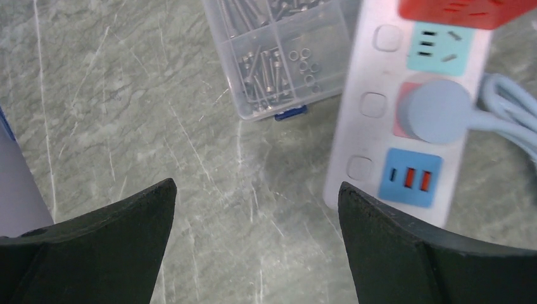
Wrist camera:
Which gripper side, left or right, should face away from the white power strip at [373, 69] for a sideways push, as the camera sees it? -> left
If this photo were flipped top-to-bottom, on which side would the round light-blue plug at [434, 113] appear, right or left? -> right
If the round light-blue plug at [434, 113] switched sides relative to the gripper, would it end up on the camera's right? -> no
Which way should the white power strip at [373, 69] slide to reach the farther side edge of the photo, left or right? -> left
